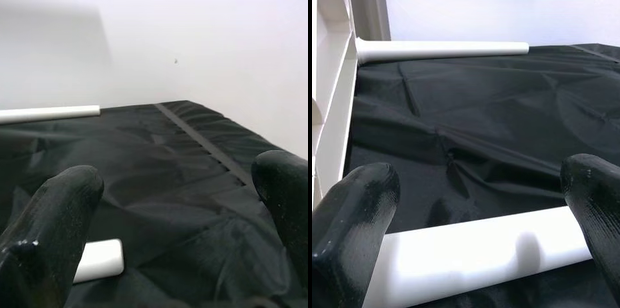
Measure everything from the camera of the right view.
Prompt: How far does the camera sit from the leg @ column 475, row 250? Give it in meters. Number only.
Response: 0.142

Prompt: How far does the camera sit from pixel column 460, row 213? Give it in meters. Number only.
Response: 0.207

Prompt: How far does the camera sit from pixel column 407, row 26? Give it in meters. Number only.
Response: 0.598

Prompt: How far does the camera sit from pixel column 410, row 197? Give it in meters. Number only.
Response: 0.222

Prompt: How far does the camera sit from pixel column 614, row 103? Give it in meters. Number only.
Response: 0.386

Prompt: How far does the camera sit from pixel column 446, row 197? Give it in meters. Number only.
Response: 0.223

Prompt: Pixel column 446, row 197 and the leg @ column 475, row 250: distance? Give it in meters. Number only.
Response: 0.085

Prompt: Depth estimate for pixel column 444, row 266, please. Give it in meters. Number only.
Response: 0.135

